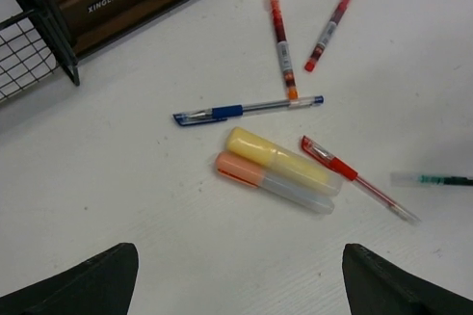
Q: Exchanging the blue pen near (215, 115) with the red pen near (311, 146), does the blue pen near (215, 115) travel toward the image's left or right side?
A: right
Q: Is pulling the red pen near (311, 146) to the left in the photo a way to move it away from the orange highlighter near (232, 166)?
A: no
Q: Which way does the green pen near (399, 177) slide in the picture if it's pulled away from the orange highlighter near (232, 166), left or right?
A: right
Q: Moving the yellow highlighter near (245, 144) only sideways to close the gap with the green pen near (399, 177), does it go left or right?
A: right
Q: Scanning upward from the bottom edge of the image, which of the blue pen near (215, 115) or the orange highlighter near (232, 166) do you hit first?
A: the orange highlighter
